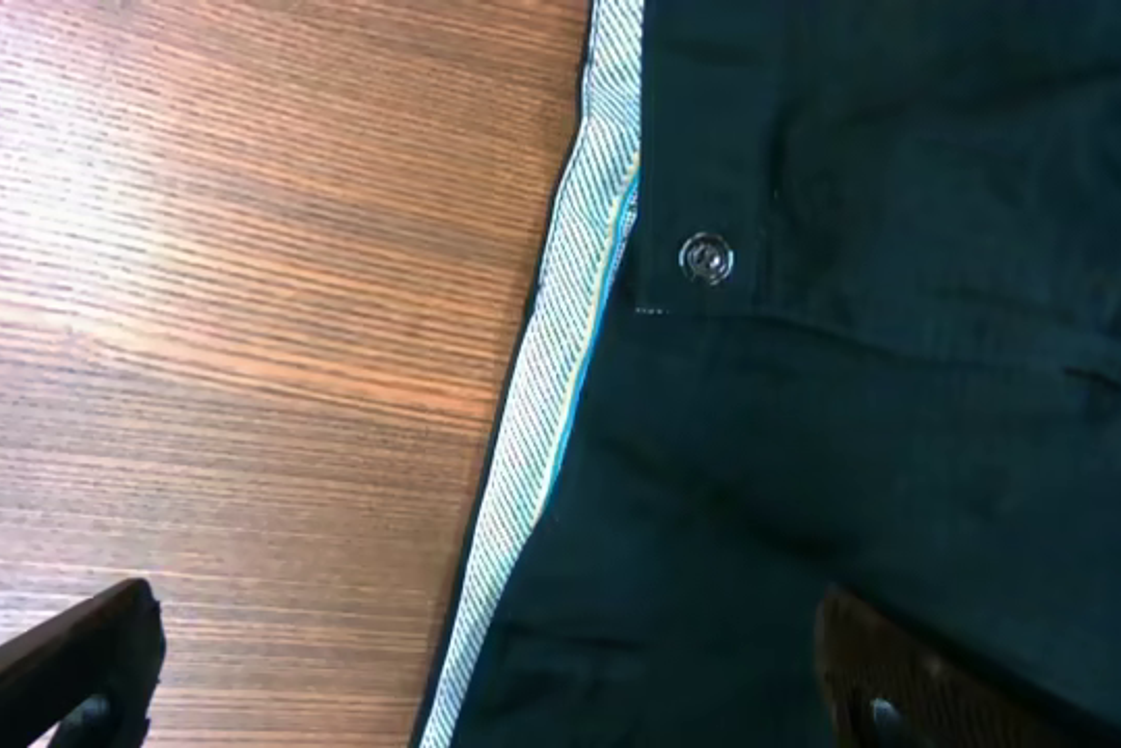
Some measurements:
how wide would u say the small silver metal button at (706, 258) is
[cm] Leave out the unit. 1.7
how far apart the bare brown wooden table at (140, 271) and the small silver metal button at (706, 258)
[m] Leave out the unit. 0.158
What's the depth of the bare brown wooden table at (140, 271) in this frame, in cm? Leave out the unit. 18.0
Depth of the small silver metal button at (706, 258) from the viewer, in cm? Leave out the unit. 19.7
